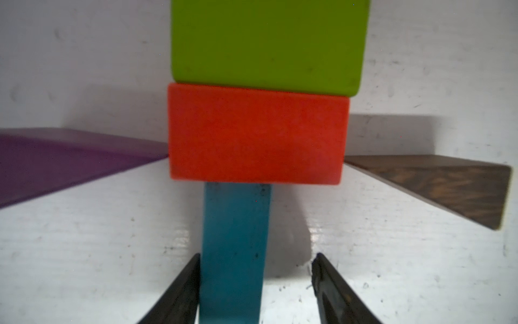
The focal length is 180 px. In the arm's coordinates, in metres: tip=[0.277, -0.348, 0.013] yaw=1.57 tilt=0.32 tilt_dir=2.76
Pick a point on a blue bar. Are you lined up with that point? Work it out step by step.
Blue bar: pixel (234, 238)
Spot straight below the gripper: (258, 261)
Offset right in the image ≈ -0.012 m
Offset up in the image ≈ 0.020 m
Image right, in the arm's axes = (cos(yaw), sin(yaw)) = (cos(1.57), sin(1.57)) = (0.001, 1.000)
Image up, in the arm's axes = (-sin(yaw), cos(yaw)) = (-1.000, 0.001)
Move = offset right · image right + offset up · image up = -0.012 · (0.001, 1.000) + 0.020 · (-1.000, 0.001) = (-0.020, -0.012) m
Goal = tip + move = (0.277, -0.348) + (-0.020, -0.012) = (0.257, -0.360) m
Length of the move = √((-0.020)² + (-0.012)²) = 0.023 m
Lined up (within 0.02 m)? 0.023 ≥ 0.02, so no
